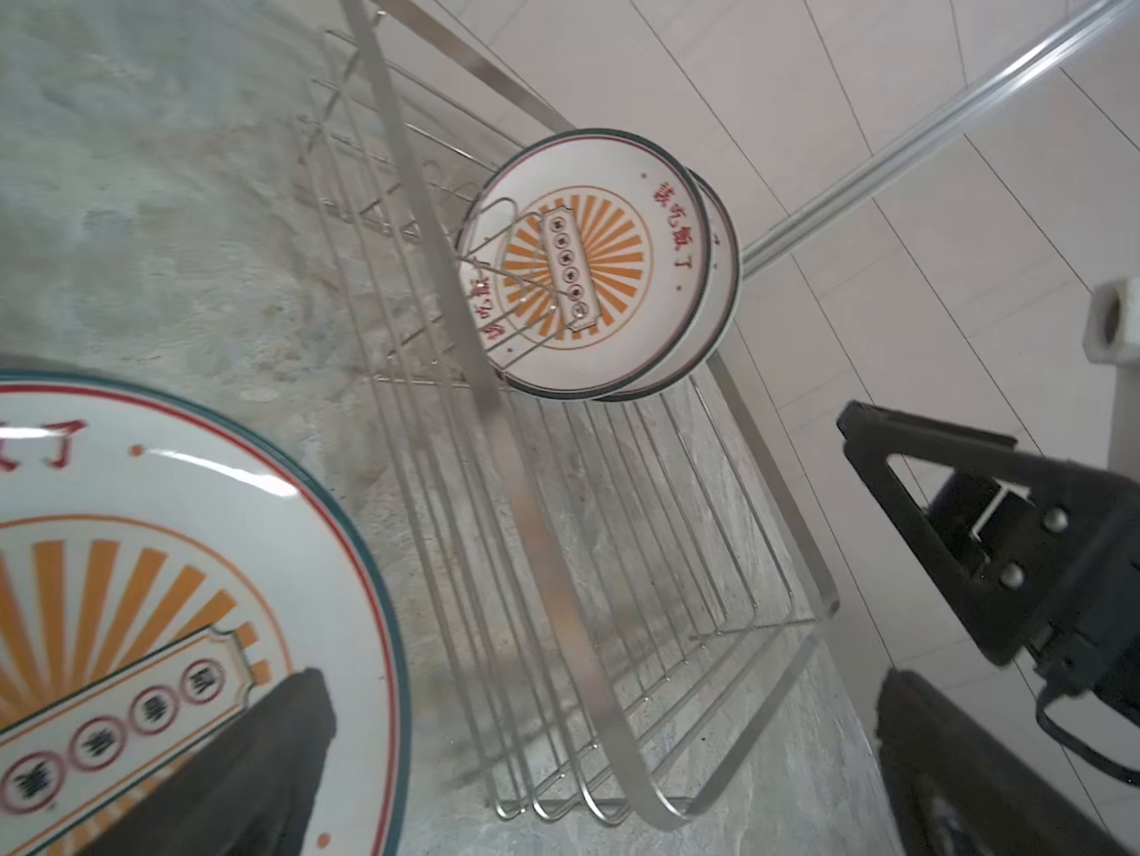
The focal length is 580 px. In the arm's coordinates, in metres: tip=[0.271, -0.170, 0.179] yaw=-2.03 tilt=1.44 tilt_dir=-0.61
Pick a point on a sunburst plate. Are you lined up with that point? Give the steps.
Sunburst plate: at (23, 581)
Going straight down, the gripper lands: below the image
Gap right in the image ~ -0.071 m
Gap up in the image ~ 0.054 m
Image right, in the arm's axes = (cos(yaw), sin(yaw)) = (cos(-2.03), sin(-2.03)) = (-0.443, -0.896)
Image up, in the arm's axes = (-sin(yaw), cos(yaw)) = (0.896, -0.443)
Move = gap right * image right + gap up * image up = -0.071 * (-0.443, -0.896) + 0.054 * (0.896, -0.443) = (0.080, 0.040) m
Goal = tip + move = (0.271, -0.170) + (0.080, 0.040) = (0.351, -0.130) m
Distance to move = sqrt(0.080**2 + 0.040**2) = 0.089 m
Lined up (within 0.02 m)? 0.089 >= 0.02, so no
